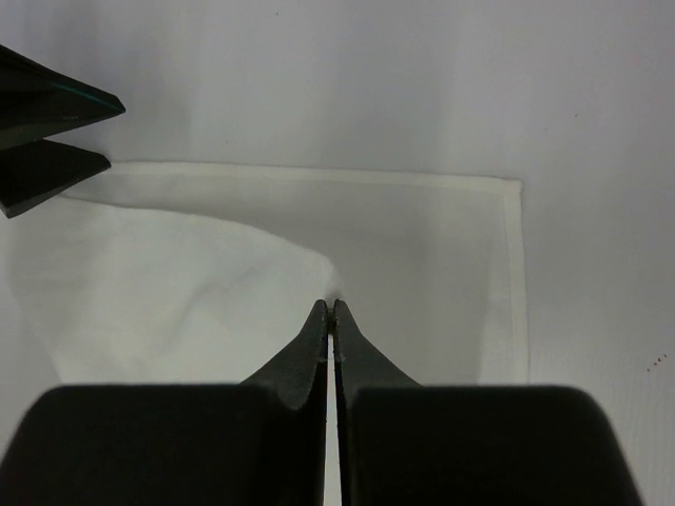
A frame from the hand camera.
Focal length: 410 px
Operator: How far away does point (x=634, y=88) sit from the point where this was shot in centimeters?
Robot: 24.7 centimeters
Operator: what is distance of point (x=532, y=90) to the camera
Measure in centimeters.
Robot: 26.1 centimeters
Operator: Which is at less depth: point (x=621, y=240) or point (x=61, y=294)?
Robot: point (x=621, y=240)
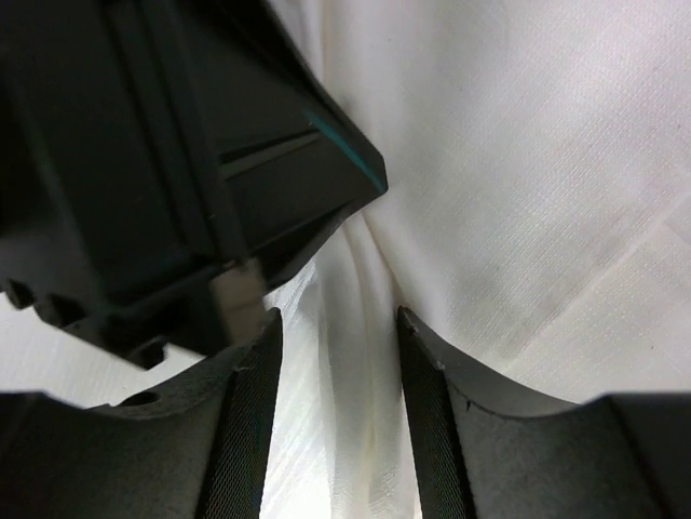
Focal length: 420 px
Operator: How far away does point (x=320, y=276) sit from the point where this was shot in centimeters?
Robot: 15.4 centimeters
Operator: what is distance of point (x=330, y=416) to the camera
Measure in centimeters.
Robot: 16.3 centimeters
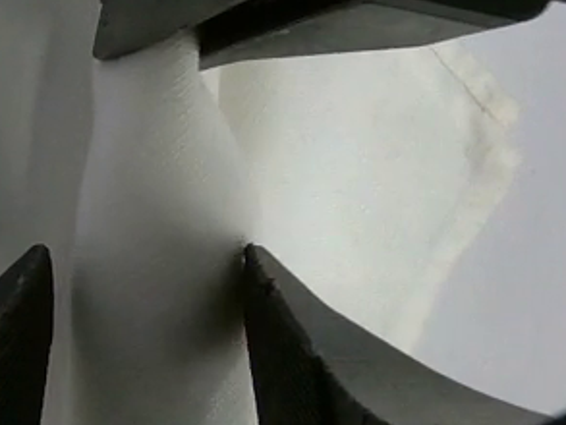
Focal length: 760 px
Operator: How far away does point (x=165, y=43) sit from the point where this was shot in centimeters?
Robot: 14.1 centimeters
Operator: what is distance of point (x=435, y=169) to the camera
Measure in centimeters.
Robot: 22.7 centimeters
